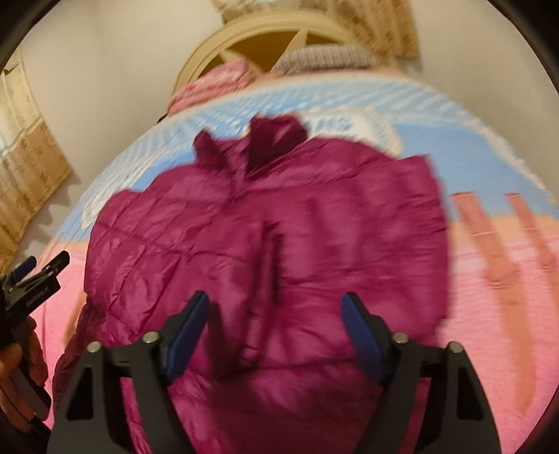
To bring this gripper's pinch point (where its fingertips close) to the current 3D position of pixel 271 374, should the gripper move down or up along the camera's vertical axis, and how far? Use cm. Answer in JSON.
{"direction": "down", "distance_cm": 4.6}

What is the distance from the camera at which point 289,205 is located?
0.182 meters

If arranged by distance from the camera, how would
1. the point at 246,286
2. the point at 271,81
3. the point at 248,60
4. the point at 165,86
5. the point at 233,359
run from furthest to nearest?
1. the point at 165,86
2. the point at 248,60
3. the point at 271,81
4. the point at 246,286
5. the point at 233,359

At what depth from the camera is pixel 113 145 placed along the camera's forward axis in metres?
1.437

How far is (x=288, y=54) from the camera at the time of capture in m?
0.933

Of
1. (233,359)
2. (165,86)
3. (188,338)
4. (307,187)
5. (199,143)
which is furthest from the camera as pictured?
(165,86)

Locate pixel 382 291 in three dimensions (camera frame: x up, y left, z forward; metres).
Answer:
(-0.034, -0.070, 0.123)

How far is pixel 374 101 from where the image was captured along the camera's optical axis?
0.421 m

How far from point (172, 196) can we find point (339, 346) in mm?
235

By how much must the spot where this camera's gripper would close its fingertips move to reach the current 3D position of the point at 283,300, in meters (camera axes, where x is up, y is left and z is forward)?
(-0.005, -0.006, 0.012)

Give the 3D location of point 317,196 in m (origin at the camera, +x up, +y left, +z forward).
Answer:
(0.036, -0.037, 0.181)

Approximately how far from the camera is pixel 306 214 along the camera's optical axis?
0.171 m

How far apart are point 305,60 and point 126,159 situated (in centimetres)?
106.7

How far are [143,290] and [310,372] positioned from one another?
14.0cm

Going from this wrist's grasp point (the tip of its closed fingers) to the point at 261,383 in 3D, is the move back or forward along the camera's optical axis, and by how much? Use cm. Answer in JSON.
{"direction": "back", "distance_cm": 2.0}

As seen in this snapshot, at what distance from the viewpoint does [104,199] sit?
0.436 meters

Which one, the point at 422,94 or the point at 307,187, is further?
the point at 422,94

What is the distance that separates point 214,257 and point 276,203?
0.075m

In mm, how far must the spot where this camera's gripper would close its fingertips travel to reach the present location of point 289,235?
53

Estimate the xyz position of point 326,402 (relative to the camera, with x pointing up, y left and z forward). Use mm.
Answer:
(-95, -31, 95)

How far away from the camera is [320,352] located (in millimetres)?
111

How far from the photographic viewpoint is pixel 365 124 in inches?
13.03

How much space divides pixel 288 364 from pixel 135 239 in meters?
0.189

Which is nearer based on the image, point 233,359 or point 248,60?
point 233,359

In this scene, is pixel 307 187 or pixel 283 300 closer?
pixel 283 300

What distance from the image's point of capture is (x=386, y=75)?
72.5cm

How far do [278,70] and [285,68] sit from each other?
4.9 cm
